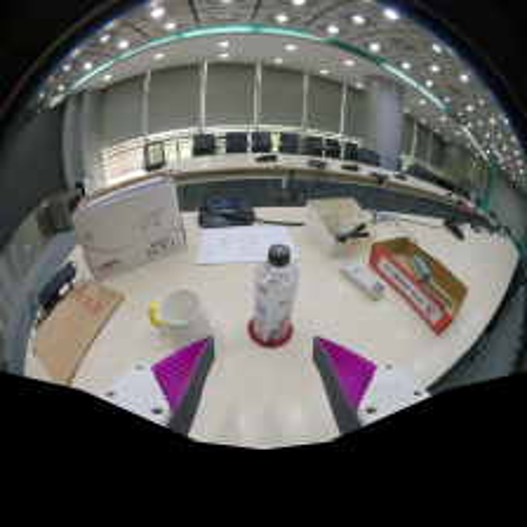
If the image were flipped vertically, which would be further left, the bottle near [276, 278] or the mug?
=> the mug
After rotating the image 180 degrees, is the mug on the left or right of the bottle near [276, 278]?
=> right
